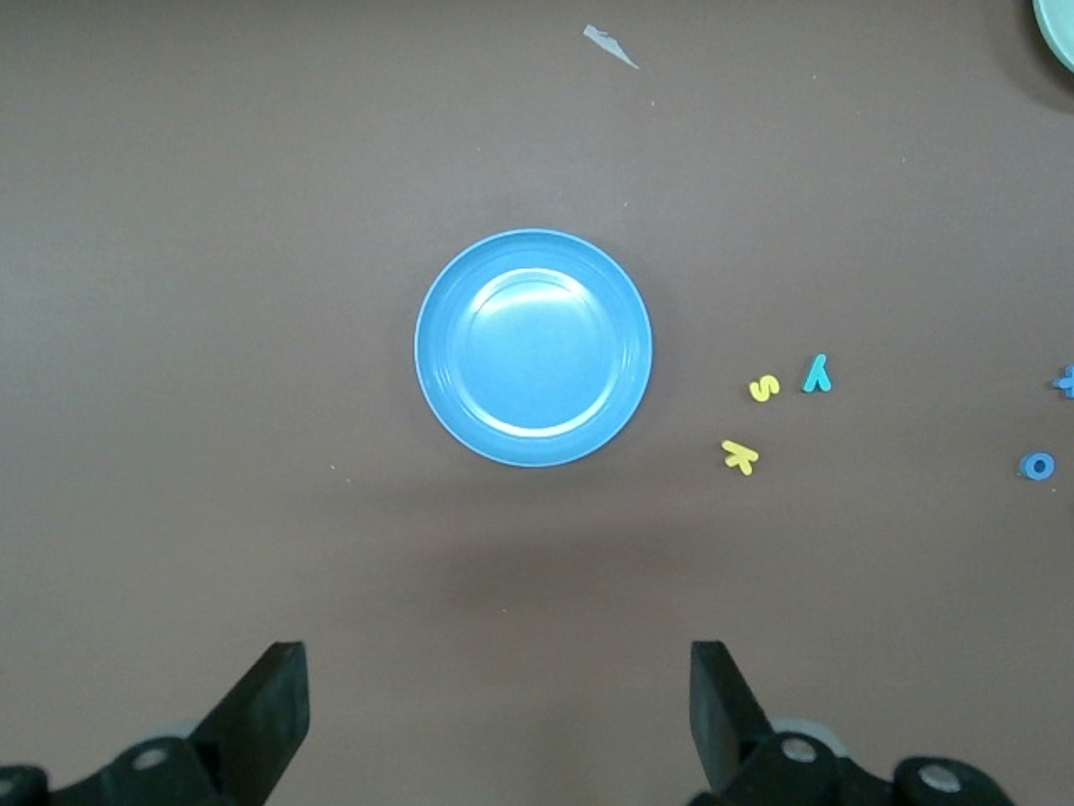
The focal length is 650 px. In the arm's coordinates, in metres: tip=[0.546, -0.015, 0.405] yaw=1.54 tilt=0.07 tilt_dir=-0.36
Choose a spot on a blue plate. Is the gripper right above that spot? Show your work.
Blue plate: pixel (534, 334)
Where the gripper would land: (541, 409)
Error right in the image ≈ -0.005 m
Error up in the image ≈ 0.064 m
Image right, in the arm's axes = (cos(yaw), sin(yaw)) = (cos(1.54), sin(1.54)) = (0.031, 1.000)
Image up, in the arm's axes = (-sin(yaw), cos(yaw)) = (-1.000, 0.031)
Move = error right * image right + error up * image up = -0.005 * (0.031, 1.000) + 0.064 * (-1.000, 0.031) = (-0.064, -0.003) m
Goal = tip + move = (0.546, -0.015) + (-0.064, -0.003) = (0.482, -0.018) m
Distance to move = sqrt((-0.064)^2 + (-0.003)^2) = 0.064 m
Lined up (within 0.02 m)? 0.064 >= 0.02, so no
